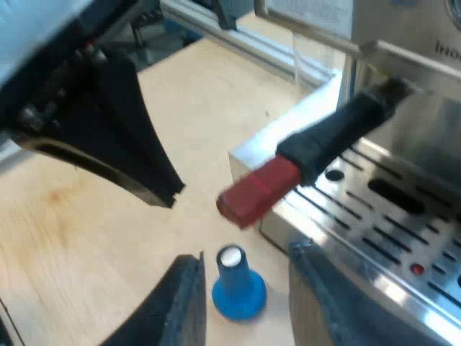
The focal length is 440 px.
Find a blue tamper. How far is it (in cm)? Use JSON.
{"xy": [237, 284], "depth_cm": 37.0}
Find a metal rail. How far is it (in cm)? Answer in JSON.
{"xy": [237, 36], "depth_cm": 67.6}
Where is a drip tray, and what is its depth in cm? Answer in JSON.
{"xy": [388, 223], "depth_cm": 38.2}
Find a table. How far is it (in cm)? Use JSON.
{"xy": [65, 238], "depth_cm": 48.1}
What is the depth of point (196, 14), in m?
0.739
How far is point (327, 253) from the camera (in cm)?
37.6
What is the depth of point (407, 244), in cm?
36.7
